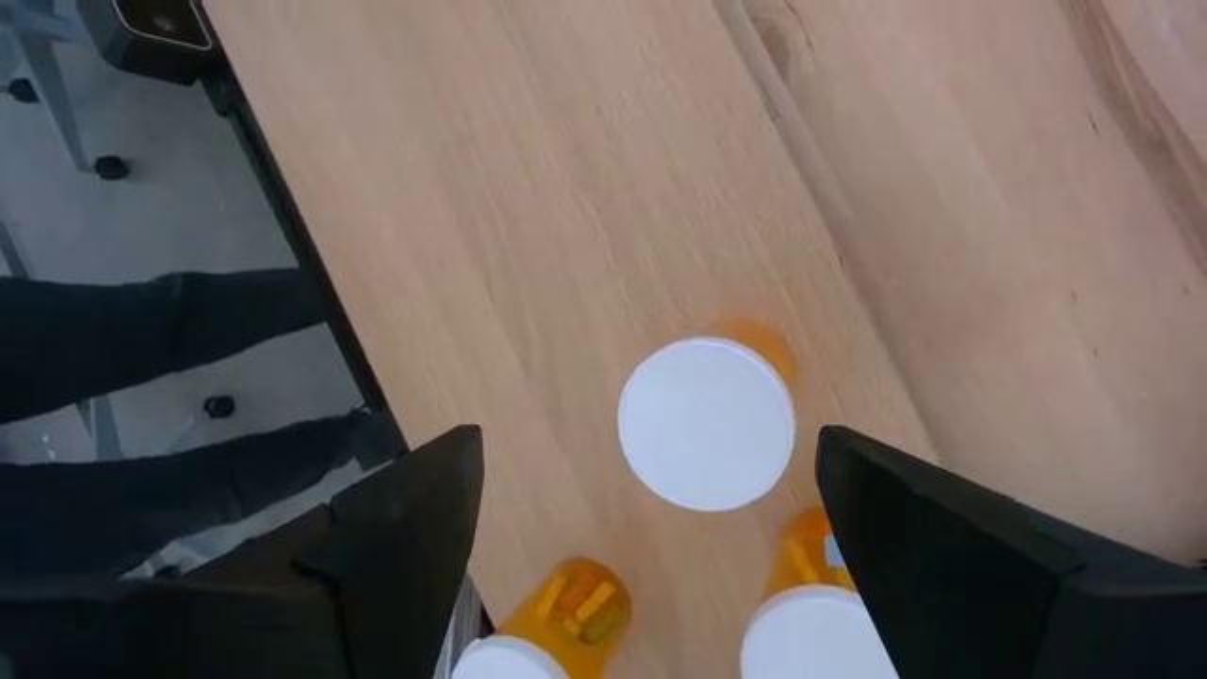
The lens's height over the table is 21.6 cm.
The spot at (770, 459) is 6.7 cm above the table.
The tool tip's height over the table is 11.5 cm.
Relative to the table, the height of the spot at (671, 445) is 6.9 cm.
